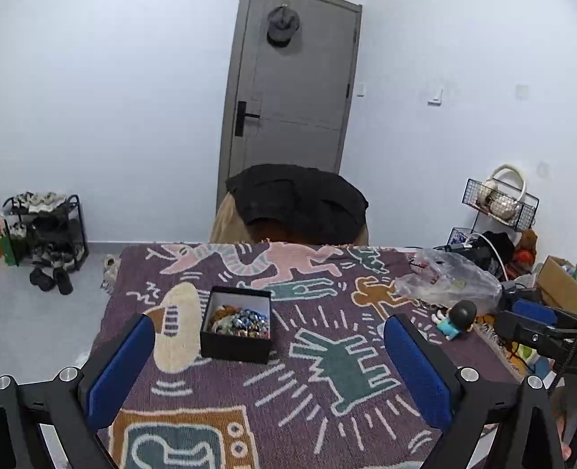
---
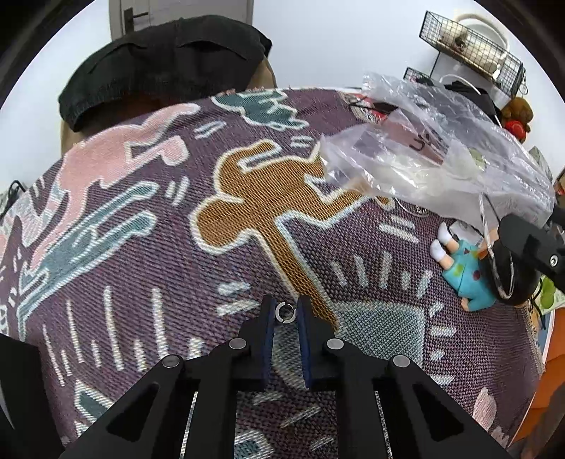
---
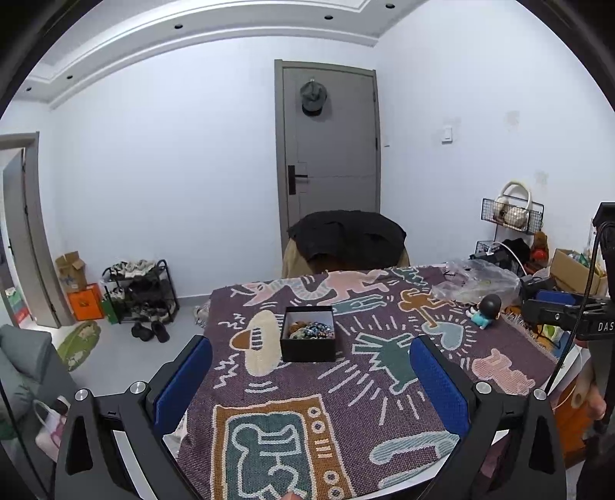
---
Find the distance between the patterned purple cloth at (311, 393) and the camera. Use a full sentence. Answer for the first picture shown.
The photo places the patterned purple cloth at (311, 393) at a depth of 13.8 in.

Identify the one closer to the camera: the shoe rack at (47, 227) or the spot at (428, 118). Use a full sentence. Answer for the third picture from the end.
Between the shoe rack at (47, 227) and the spot at (428, 118), the lens is nearest to the spot at (428, 118).

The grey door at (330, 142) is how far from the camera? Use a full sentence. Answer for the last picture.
The camera depth at the grey door at (330, 142) is 67.4 in.

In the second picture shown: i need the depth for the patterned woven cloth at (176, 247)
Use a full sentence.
In camera coordinates, the patterned woven cloth at (176, 247) has a depth of 5.6 in.

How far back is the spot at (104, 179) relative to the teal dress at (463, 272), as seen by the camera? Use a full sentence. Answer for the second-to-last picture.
The depth of the spot at (104, 179) minus the depth of the teal dress at (463, 272) comes out to 1.5 in.

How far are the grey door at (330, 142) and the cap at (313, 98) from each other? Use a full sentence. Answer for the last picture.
Taking depth into account, the grey door at (330, 142) and the cap at (313, 98) are 15.7 in apart.

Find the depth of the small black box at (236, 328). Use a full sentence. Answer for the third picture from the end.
The distance from the camera to the small black box at (236, 328) is 16.2 in.

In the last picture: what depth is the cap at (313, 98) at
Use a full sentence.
The distance between the lens and the cap at (313, 98) is 56.2 in.

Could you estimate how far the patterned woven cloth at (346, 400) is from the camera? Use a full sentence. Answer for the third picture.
From the look of it, the patterned woven cloth at (346, 400) is 13.6 in from the camera.

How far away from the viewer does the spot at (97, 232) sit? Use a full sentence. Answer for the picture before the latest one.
From where the picture was taken, the spot at (97, 232) is about 5.6 in away.

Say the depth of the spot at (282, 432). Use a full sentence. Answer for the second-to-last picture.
The camera sees the spot at (282, 432) at a depth of 3.6 in.

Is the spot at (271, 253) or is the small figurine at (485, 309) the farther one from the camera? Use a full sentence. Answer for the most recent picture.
Checking the spot at (271, 253) against the small figurine at (485, 309), the farther from the camera turns out to be the spot at (271, 253).

